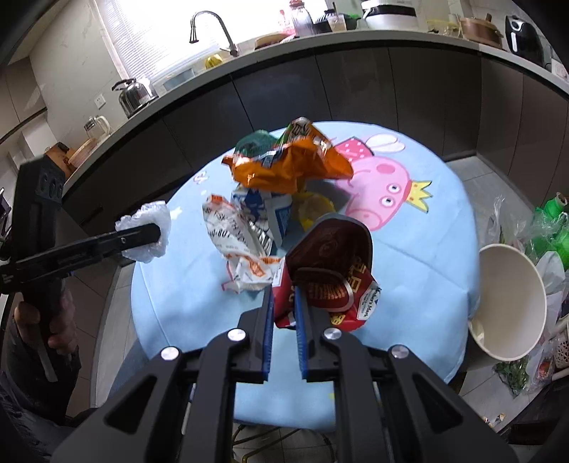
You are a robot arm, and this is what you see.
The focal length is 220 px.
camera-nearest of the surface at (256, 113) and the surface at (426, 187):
The surface at (426, 187)
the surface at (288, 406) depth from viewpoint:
14 centimetres
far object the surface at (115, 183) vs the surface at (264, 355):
The surface at (115, 183)
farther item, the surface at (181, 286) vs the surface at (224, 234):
The surface at (181, 286)
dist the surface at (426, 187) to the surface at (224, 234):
26 centimetres
